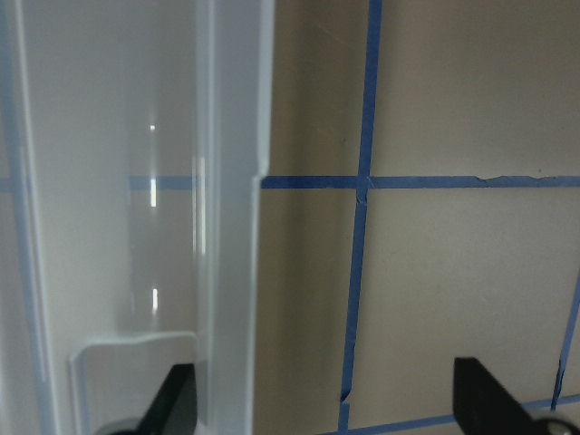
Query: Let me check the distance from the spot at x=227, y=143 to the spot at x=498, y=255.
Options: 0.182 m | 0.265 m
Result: 0.265 m
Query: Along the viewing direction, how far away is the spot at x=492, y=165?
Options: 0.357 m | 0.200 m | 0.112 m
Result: 0.357 m
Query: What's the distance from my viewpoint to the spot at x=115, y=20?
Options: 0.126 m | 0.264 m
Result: 0.264 m
